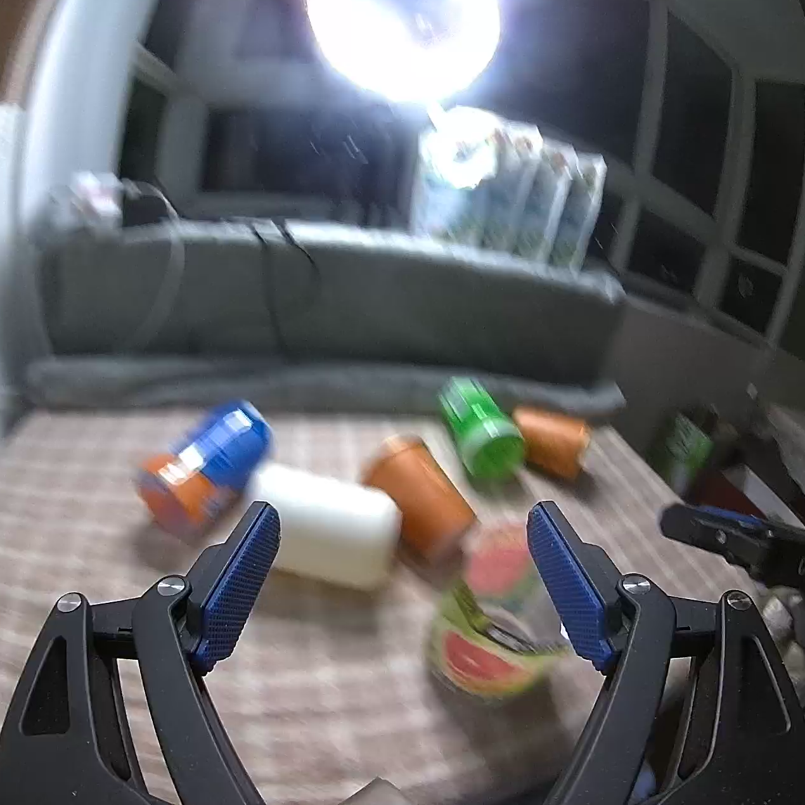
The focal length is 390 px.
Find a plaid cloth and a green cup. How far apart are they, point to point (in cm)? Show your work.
Plaid cloth: pixel (328, 700), depth ≈ 17.8 cm
Green cup: pixel (490, 442), depth ≈ 36.7 cm
Gap across the image ≈ 18.8 cm
Depth gap = 36.7 - 17.8 = 18.9 cm
Straight-line distance = √(gap across the image² + depth gap²) = √(18.8² + 18.9²) = 26.7 cm
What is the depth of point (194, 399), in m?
0.39
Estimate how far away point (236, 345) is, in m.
0.42
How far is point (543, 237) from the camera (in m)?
0.56
